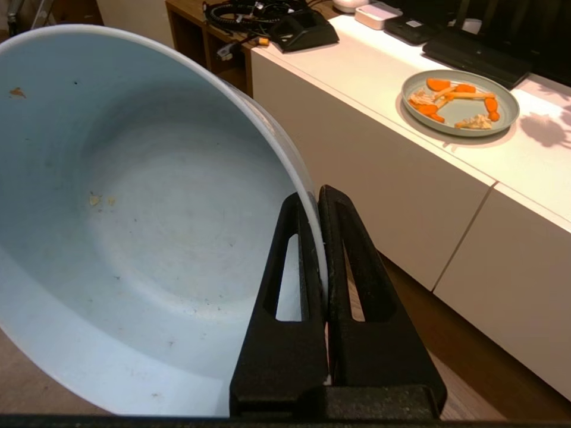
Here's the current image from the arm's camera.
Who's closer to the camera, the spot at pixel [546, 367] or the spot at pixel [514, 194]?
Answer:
spot at pixel [514, 194]
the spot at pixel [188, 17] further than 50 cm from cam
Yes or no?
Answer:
yes
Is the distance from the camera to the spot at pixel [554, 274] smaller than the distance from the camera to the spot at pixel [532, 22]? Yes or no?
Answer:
yes
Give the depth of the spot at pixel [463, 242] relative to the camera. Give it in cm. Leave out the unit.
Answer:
65
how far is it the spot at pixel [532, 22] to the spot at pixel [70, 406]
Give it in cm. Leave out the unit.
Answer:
117
